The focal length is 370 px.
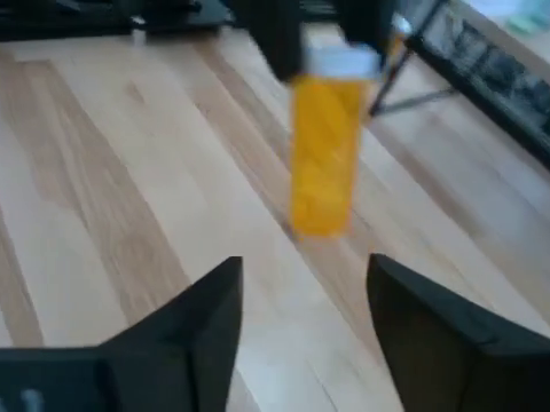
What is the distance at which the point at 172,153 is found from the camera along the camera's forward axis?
32.2 cm

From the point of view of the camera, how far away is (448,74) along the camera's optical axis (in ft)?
1.92

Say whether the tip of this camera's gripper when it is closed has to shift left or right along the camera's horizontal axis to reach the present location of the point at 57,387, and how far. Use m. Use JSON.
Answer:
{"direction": "left", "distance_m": 0.031}

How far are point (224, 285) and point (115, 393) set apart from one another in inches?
1.79

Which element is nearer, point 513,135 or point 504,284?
point 504,284

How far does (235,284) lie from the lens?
0.09 metres

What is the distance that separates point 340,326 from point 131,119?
251 millimetres

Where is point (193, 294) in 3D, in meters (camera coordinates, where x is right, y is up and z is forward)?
(-0.017, -0.018, 0.077)

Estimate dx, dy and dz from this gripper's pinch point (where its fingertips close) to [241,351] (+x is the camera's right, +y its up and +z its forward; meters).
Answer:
(-0.031, -0.075, 0.129)

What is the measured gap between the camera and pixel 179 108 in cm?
36.1

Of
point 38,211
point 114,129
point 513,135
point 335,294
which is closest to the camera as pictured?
point 38,211

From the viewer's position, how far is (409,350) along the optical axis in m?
0.08

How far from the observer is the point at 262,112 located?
401 millimetres

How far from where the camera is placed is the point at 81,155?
11.42 inches

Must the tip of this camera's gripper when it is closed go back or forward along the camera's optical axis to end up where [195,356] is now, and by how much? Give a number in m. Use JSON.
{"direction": "back", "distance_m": 0.047}

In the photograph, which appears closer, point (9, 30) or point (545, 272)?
point (9, 30)

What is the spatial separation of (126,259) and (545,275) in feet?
1.37

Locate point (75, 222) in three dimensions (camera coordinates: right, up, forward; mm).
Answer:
(-139, -12, 254)

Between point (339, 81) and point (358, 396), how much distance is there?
0.705 feet

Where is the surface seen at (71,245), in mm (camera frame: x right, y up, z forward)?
(-135, -26, 244)

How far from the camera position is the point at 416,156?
0.45 meters

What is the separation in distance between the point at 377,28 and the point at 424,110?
451 mm

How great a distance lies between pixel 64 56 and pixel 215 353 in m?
0.38

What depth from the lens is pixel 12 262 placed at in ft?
0.74

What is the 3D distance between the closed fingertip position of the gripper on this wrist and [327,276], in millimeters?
195

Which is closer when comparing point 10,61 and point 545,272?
point 10,61

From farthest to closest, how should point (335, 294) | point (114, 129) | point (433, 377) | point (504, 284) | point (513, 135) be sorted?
point (513, 135), point (504, 284), point (114, 129), point (335, 294), point (433, 377)
